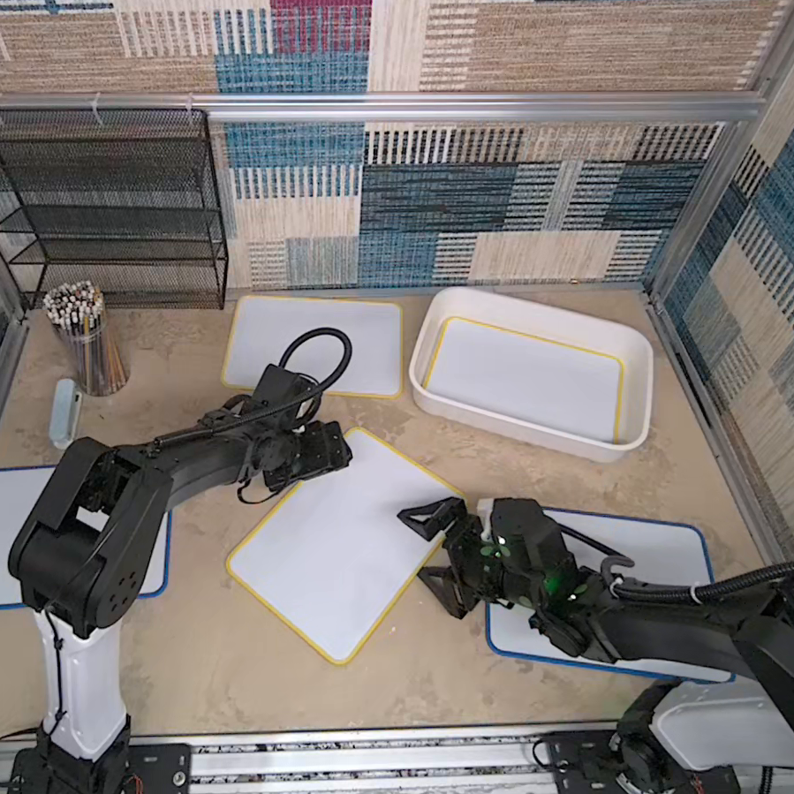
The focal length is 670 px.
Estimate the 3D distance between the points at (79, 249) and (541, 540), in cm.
90.1
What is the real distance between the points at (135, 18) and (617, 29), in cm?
64.5
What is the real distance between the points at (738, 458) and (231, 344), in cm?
83.9
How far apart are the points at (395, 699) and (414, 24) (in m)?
0.860
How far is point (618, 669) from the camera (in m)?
0.816
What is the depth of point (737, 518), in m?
0.955
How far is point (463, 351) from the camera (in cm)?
113.3
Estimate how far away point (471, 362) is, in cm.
111.7
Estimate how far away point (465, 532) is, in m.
0.798
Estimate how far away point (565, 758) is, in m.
0.757
